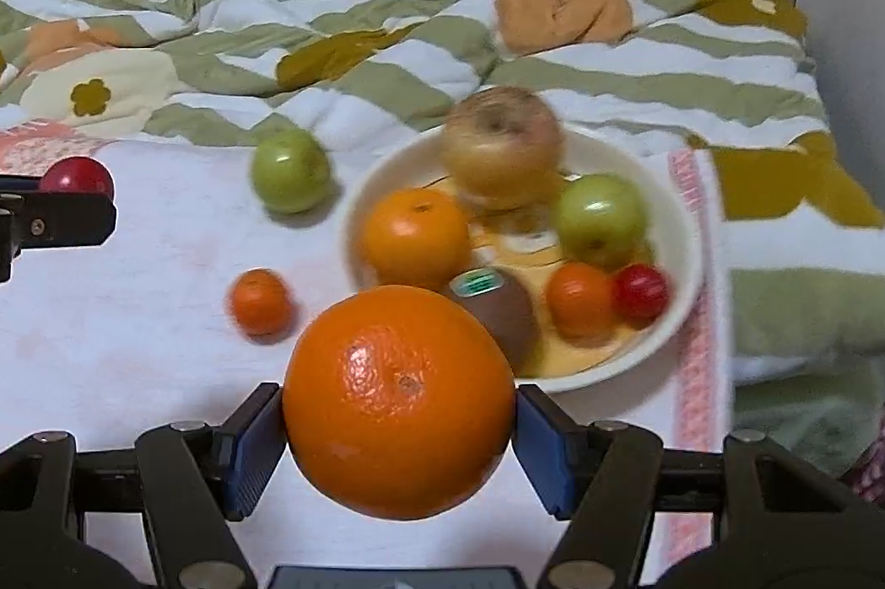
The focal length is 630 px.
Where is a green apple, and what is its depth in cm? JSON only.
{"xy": [289, 169], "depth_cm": 38.2}
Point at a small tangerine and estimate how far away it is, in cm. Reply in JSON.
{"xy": [261, 302], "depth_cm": 33.1}
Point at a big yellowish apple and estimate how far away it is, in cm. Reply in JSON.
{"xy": [502, 147], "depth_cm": 33.8}
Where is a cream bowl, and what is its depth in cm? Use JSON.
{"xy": [690, 269], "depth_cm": 30.2}
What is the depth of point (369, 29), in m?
0.933
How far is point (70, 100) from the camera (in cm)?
85.8
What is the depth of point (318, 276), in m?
0.370
